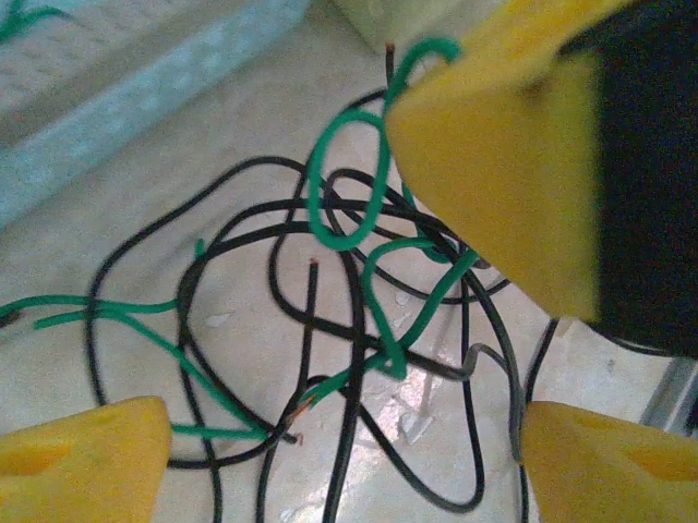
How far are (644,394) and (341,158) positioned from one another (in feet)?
0.678

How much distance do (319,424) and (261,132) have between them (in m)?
0.127

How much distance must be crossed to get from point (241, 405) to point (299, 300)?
0.156 ft

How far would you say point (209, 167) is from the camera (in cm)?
17.9

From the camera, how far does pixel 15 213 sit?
0.478 ft

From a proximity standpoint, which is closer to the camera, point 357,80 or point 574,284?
point 574,284

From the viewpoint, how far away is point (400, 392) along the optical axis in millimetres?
189

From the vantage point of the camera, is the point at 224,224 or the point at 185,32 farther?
the point at 224,224

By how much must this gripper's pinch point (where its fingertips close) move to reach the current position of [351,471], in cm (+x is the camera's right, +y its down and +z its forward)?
(0.3, 5.1, 8.2)

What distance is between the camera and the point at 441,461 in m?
0.189

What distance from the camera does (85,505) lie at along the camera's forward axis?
0.217 ft

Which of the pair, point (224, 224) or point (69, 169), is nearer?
point (69, 169)

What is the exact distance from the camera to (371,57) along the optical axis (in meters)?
0.213

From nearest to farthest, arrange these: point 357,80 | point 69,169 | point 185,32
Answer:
point 185,32, point 69,169, point 357,80

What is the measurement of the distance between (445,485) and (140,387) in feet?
0.442

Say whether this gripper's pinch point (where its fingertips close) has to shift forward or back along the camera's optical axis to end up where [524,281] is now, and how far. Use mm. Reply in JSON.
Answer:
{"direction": "back", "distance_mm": 36}

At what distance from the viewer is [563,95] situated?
3.8cm

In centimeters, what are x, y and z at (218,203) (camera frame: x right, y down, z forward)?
(-5.1, -2.6, 17.8)

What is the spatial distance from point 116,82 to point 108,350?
0.098 metres

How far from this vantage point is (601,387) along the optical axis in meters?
0.224

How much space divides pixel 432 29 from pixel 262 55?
0.096 meters

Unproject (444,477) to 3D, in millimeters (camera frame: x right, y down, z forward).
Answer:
(45, 94, 189)

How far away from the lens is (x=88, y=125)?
0.132 meters

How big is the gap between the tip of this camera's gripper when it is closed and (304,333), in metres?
0.086

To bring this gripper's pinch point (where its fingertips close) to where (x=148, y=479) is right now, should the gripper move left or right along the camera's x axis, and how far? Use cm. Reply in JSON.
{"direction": "left", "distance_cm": 4.0}

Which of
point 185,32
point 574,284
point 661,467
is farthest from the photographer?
point 185,32

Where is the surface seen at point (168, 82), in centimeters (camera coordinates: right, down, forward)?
(-6.0, -6.3, 14.7)
